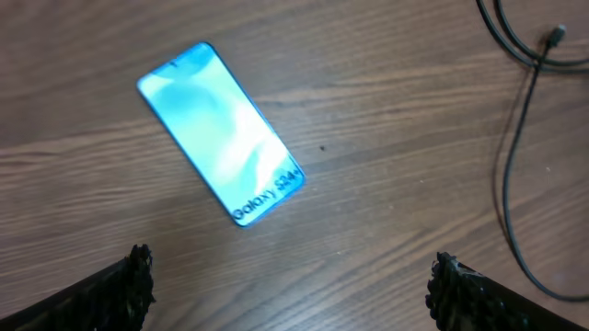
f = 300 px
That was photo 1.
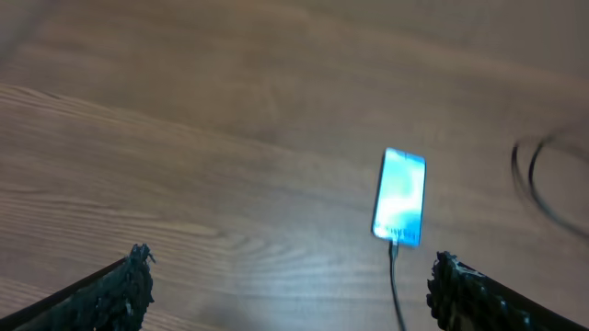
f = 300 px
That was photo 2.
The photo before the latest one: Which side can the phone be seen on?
left
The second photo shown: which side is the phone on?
right
